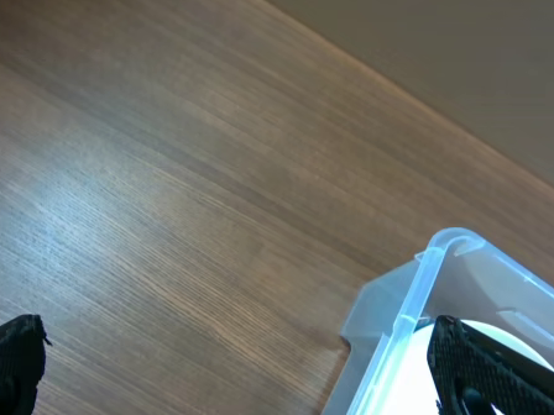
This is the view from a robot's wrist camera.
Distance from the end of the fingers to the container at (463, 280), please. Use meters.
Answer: 0.301 meters
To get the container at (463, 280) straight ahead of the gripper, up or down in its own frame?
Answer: down
